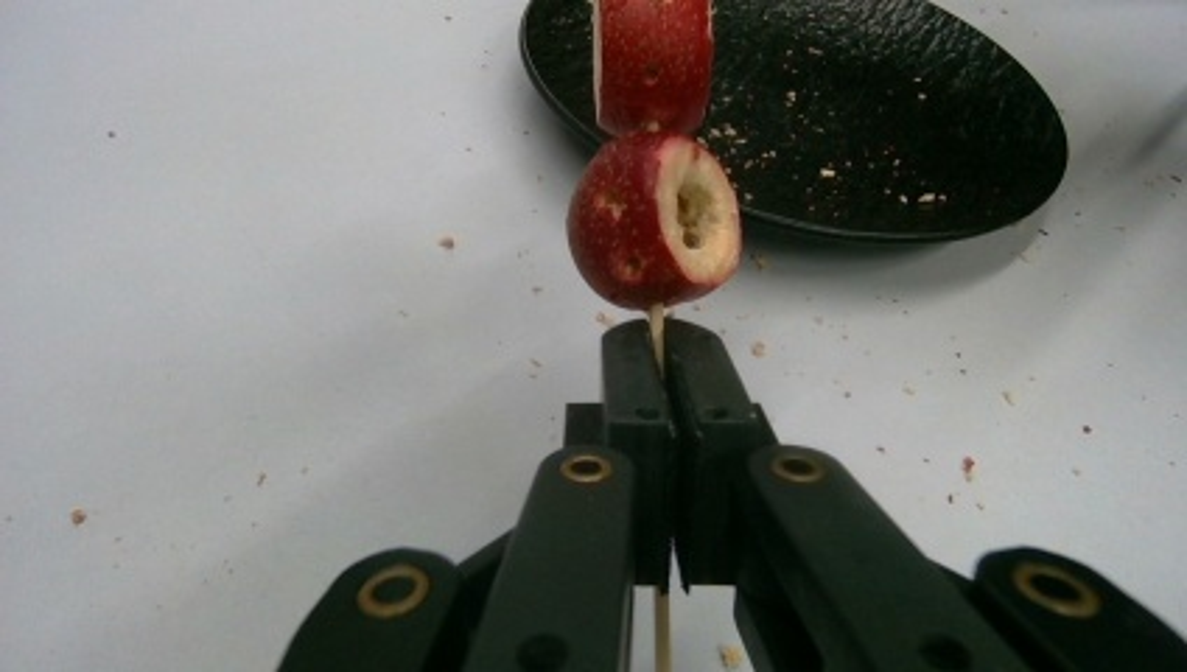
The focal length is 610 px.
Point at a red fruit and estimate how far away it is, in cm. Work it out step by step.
Position in the image: (653, 205)
Edge pixels: (634, 136), (671, 303)
Span in the image = √((671 - 634)² + (303 - 136)²) = 171 px
True span ≈ 2.3 cm
Distance from the camera = focal length × true span / span in the image = 610 × 2.3 / 171 = 8.2 cm
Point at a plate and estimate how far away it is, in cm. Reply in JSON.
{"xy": [883, 133], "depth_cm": 23.5}
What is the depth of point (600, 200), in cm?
8.3
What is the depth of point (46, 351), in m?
0.15
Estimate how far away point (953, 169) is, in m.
0.22
